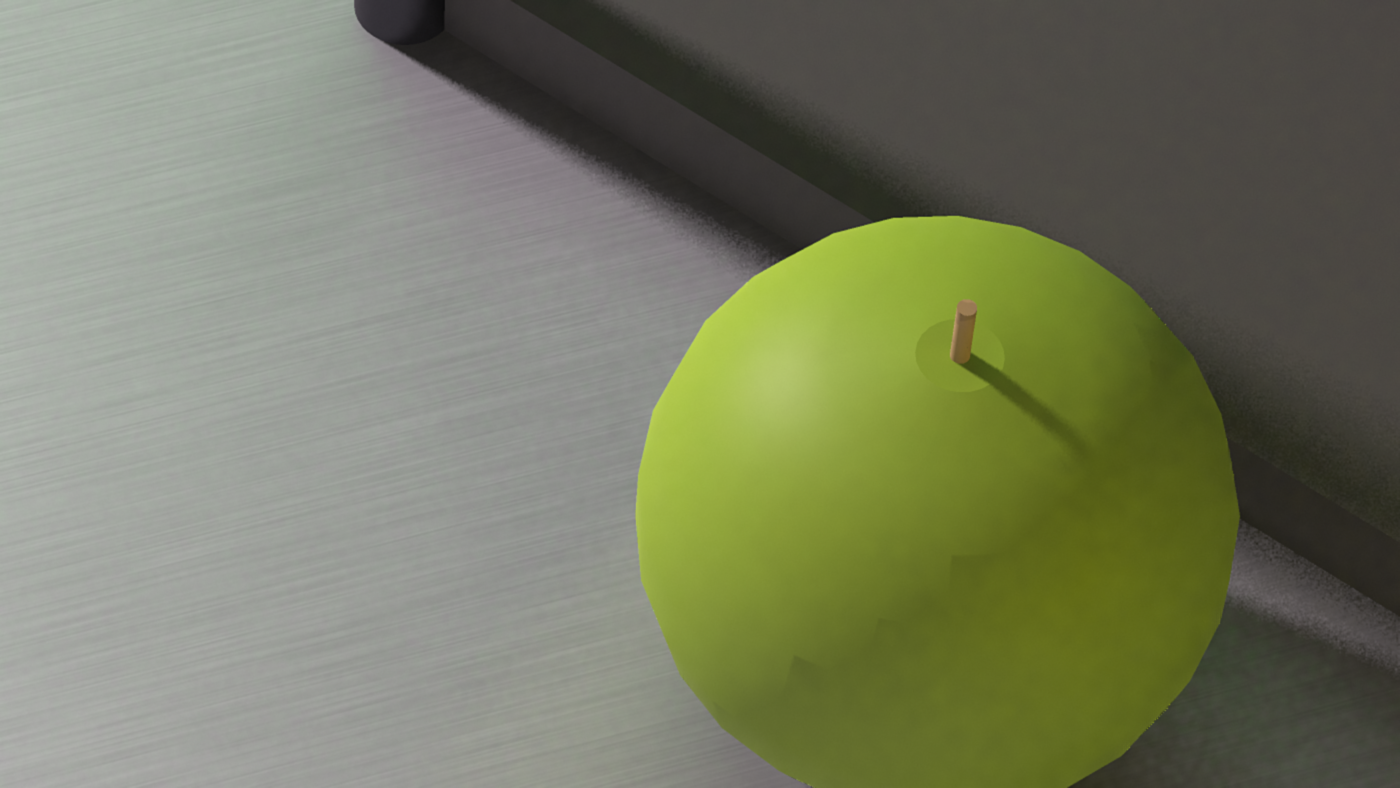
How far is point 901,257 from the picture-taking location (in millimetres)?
745

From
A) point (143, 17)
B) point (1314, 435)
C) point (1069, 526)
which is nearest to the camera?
point (1069, 526)

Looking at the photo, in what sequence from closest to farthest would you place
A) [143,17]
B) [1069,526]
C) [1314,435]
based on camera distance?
[1069,526] < [1314,435] < [143,17]

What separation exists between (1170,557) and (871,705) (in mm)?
42

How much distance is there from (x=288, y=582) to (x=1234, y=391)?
13.1cm

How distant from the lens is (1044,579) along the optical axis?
72.6cm

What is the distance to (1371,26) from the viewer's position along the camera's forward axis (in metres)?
0.838

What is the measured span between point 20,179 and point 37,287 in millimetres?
19

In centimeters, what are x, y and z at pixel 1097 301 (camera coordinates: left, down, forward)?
(-5.0, -1.2, 74.5)

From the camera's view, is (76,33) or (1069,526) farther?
(76,33)

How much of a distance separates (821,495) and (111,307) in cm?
13.5

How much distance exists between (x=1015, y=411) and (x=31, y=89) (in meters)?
0.179

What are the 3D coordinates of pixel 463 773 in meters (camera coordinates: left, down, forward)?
(0.031, 0.050, 0.778)

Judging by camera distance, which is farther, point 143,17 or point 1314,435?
point 143,17

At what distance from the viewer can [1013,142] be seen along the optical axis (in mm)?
823

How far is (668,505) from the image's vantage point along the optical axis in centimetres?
74.4

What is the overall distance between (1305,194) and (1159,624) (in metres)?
0.104

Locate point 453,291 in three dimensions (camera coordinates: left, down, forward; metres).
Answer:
(0.034, -0.014, 0.823)

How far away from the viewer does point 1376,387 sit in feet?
2.631

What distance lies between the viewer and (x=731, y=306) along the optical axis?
754mm

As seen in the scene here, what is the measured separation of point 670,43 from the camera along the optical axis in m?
0.830

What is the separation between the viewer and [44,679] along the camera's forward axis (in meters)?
0.783
